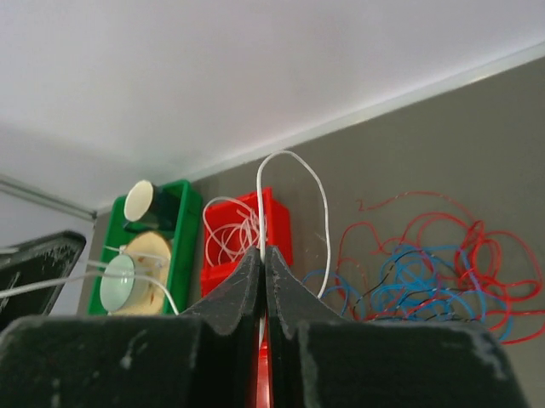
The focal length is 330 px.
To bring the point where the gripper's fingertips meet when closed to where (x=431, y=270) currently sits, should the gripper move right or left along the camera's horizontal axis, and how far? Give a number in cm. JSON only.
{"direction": "right", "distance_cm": 21.4}

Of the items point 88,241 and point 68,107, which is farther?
point 88,241

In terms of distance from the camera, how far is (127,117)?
0.624 metres

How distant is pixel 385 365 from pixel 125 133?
72.3 cm

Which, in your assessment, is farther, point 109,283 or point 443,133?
point 109,283

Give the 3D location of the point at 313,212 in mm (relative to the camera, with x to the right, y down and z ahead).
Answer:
(70, 9, 569)

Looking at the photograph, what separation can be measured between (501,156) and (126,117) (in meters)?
0.618

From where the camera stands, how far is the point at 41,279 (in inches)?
7.87

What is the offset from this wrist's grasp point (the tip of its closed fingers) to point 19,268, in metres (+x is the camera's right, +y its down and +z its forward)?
(-0.144, 0.016, 0.043)

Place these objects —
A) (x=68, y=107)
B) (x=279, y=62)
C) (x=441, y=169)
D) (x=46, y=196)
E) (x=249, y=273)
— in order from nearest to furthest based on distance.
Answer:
(x=249, y=273), (x=441, y=169), (x=279, y=62), (x=68, y=107), (x=46, y=196)

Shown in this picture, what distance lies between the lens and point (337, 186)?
0.562m

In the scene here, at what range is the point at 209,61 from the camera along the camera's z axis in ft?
1.677

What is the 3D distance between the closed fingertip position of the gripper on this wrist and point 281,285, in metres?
0.052

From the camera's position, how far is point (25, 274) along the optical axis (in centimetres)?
19.5

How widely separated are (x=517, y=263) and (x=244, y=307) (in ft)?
1.427

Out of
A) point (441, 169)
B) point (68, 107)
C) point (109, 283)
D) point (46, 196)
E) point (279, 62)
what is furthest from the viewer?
point (46, 196)

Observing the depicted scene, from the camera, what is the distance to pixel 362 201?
0.529m

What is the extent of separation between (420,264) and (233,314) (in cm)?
43.2

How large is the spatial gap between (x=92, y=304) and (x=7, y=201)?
1.205ft

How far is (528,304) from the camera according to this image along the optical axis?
14.75 inches

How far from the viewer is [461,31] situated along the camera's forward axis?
465 millimetres

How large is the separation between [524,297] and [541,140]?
0.205m

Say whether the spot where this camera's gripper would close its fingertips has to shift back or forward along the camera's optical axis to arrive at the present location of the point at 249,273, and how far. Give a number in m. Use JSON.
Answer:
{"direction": "back", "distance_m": 0.042}

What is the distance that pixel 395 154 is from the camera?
1.732 feet

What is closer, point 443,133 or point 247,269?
point 247,269

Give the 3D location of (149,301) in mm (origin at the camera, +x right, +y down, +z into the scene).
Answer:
(-246, 189, 664)

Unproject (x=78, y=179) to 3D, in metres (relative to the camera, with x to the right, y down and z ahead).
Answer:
(-0.485, -0.068, 0.828)
